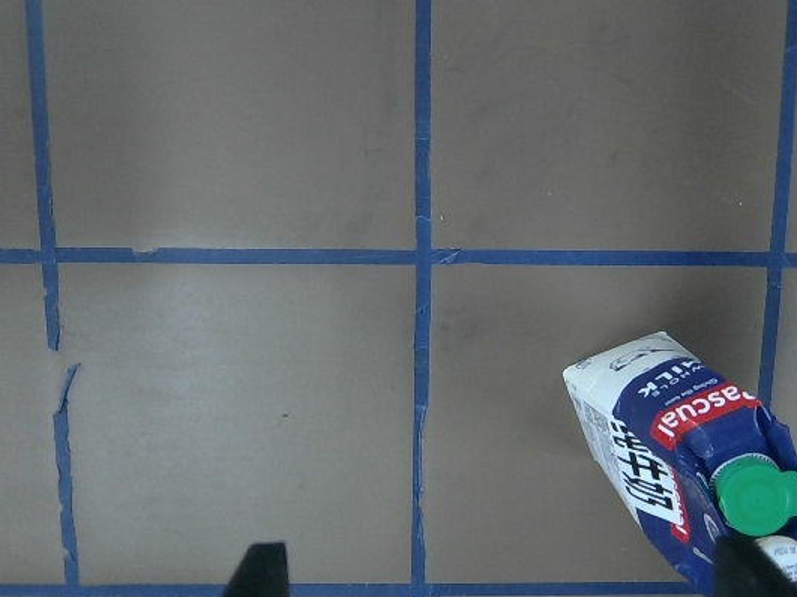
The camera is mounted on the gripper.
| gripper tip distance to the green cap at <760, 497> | 18.0 centimetres |
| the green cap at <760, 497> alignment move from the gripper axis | right: 12.0 centimetres / down: 3.5 centimetres |
